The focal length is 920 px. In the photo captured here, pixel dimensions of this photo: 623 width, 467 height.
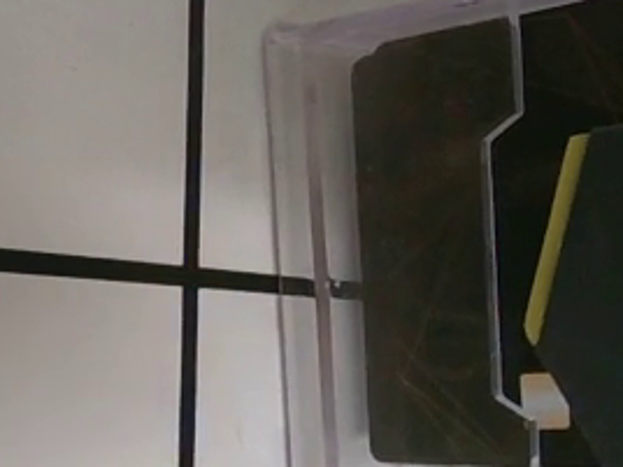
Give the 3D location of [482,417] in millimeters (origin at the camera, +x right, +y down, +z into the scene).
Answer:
(36, 39, 201)

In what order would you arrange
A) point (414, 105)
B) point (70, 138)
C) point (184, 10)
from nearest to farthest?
point (70, 138)
point (184, 10)
point (414, 105)

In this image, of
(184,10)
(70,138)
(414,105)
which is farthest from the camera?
(414,105)

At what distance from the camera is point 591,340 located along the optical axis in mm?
144

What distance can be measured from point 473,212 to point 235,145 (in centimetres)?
5.1

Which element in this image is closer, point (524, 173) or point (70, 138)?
point (70, 138)

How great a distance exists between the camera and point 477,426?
20.2 centimetres

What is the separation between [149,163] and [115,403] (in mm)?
45

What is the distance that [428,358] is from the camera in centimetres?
20.6

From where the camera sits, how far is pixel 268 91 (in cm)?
19.7

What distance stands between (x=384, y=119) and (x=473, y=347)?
0.172 feet

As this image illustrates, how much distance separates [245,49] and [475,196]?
5.5cm

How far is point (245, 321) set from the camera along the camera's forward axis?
186 millimetres

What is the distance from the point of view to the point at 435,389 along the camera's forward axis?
205mm

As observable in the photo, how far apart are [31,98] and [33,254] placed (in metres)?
0.03

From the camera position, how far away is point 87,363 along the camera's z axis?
158 mm

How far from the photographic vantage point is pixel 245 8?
7.62 inches

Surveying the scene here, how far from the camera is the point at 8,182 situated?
15.0 cm

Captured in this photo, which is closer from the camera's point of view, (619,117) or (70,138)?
(70,138)

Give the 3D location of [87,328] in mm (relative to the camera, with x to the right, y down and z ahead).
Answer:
(-39, 17, 158)

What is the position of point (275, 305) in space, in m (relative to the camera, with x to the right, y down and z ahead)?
(-0.008, 0.015, 0.193)

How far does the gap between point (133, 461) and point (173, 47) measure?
0.258ft
